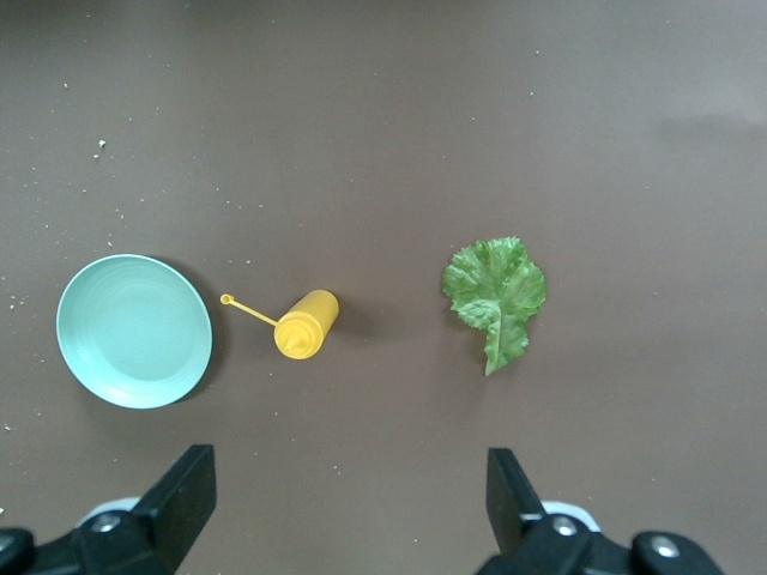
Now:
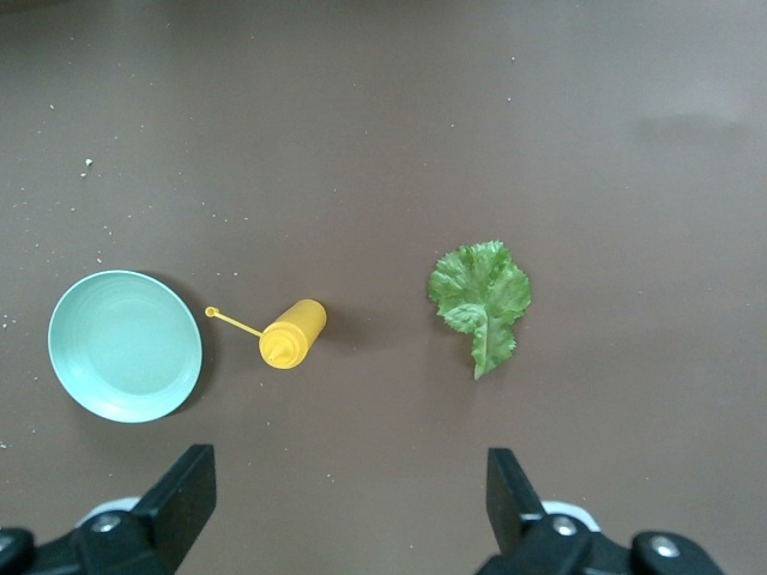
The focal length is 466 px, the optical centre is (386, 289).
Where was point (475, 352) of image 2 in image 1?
[487, 348]
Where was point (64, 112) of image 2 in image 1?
[78, 91]
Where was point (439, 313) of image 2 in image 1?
[453, 308]
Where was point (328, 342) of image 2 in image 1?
[340, 333]
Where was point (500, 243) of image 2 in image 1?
[516, 240]
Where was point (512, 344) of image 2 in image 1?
[524, 341]
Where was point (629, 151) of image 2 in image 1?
[650, 151]
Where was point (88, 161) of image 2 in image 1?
[101, 142]
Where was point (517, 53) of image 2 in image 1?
[541, 47]
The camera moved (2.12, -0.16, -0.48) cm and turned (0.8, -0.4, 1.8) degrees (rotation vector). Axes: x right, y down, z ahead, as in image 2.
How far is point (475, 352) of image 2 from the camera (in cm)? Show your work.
Match in image 1: (487, 348)
Lens distortion: small
Without the rotation = (487, 348) rotated by (-0.8, 0.4, -1.8) degrees = (493, 351)
Shift in x = 493 - 475 = 18 px
Pixels from centre = 493 - 386 = 107 px
Depth = (focal length · move right - pixels from centre · move ahead) / shift = (466 · 2.12 - 107 · (-0.48)) / 18 = (987.92 - (-51.36)) / 18 = 1039.28 / 18 = 57.7 cm
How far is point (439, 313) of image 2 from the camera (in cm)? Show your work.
Match in image 1: (453, 308)
Lens distortion: small
Without the rotation = (453, 308) rotated by (-0.8, 0.4, -1.8) degrees = (457, 312)
Shift in x = 457 - 439 = 18 px
Pixels from centre = 457 - 386 = 71 px
Depth = (focal length · move right - pixels from centre · move ahead) / shift = (466 · 2.12 - 71 · (-0.48)) / 18 = (987.92 - (-34.08)) / 18 = 1022 / 18 = 56.8 cm
